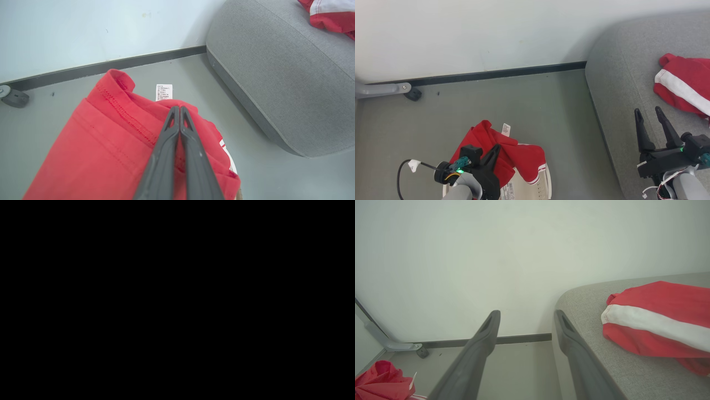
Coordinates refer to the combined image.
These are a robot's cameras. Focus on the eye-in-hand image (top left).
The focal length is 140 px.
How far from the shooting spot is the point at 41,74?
1.453ft

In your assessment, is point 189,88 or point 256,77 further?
point 189,88

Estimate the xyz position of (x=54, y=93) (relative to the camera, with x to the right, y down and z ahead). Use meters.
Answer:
(-0.437, -0.044, 0.455)

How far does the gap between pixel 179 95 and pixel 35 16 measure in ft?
1.605

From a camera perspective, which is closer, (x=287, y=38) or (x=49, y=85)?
(x=287, y=38)

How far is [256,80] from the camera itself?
41.5 cm

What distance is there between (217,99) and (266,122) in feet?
0.699

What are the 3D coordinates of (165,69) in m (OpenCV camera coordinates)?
(-0.058, -0.172, 0.621)

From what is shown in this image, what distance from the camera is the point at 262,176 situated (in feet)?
1.468

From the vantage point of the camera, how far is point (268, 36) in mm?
355

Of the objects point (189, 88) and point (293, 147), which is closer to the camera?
point (293, 147)

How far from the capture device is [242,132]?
1.709ft

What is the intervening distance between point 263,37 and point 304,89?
0.175 meters

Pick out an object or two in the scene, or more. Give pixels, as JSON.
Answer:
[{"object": "red garment", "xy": [111, 139]}]

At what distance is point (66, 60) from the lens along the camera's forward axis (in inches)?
17.74

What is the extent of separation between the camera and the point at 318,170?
0.487 meters

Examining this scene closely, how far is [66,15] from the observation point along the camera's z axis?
346 mm

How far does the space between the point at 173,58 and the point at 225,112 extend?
356 millimetres
